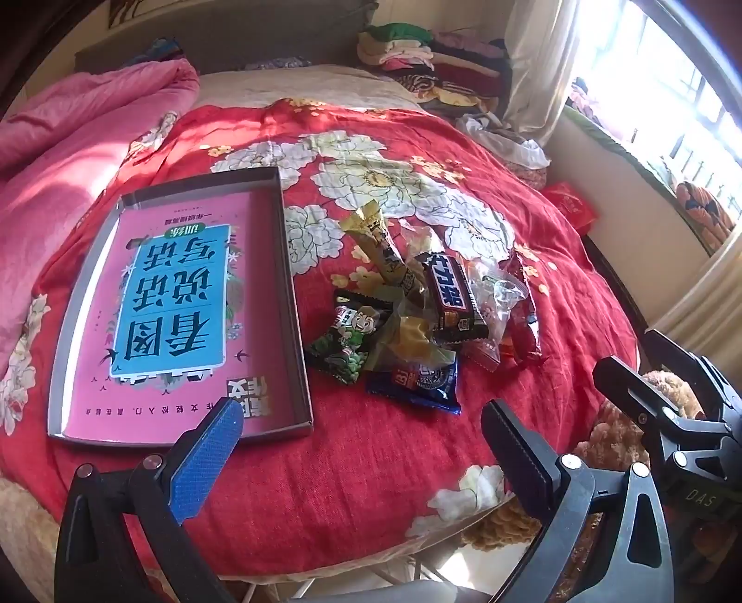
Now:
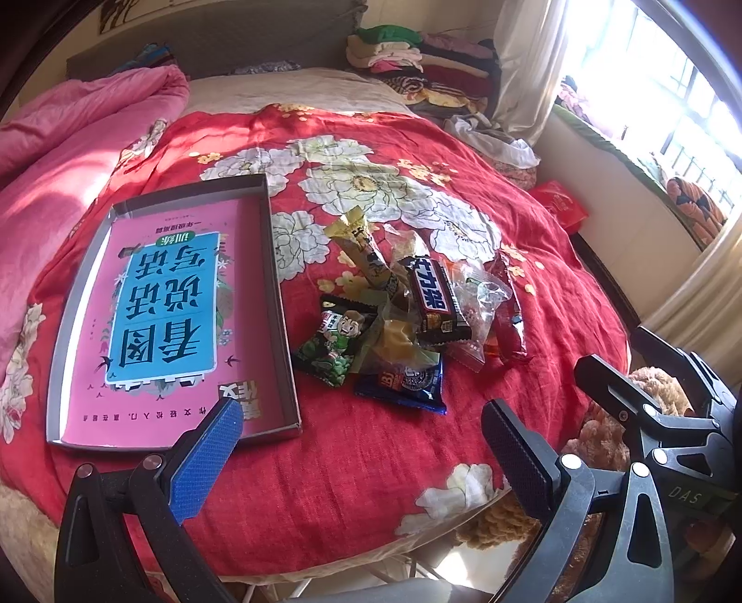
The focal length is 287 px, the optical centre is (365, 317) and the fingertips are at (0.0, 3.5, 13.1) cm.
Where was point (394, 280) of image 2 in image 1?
[410, 276]
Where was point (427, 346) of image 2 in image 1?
[443, 344]
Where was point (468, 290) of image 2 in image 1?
[484, 288]
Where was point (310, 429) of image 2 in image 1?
[321, 427]
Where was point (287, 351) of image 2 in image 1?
[299, 347]
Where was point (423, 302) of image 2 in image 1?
[440, 299]
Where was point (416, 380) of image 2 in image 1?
[431, 378]
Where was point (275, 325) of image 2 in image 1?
[287, 320]
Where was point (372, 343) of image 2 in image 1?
[387, 340]
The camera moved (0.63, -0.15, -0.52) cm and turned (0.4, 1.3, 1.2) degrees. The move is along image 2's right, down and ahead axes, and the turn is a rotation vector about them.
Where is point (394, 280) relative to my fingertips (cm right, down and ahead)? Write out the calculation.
Same point in image 1: (410, 276)
Lens distortion: small
Without the rotation = (410, 276) rotated by (-0.4, -1.3, -1.2) degrees = (402, 277)
Disparity in x = 402 - 394 = 8 px, too small to triangulate
Depth by eye: about 23.6 cm
Right of the camera = (x - centre x) * depth / focal length = (394 - 365) * 23.6 / 287 = 2.4 cm
Down from the camera = (y - centre y) * depth / focal length = (280 - 317) * 23.6 / 287 = -3.0 cm
From the fingertips = (right, down, depth) - fingertips = (2.4, -3.0, 23.6) - (0.0, 3.5, 13.1) = (2.4, -6.5, 10.5) cm
Between the fingers? no
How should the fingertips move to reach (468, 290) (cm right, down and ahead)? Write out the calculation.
Same point in image 1: (484, 288)
Lens distortion: small
Without the rotation = (484, 288) rotated by (-0.4, -1.3, -1.2) degrees = (476, 288)
Disparity in x = 476 - 468 = 8 px, too small to triangulate
Depth by eye: about 21.8 cm
Right of the camera: about 8.3 cm
Down from the camera: about -2.2 cm
From the fingertips = (right, down, depth) - fingertips = (8.3, -2.2, 21.8) - (0.0, 3.5, 13.1) = (8.3, -5.7, 8.7) cm
Between the fingers? no
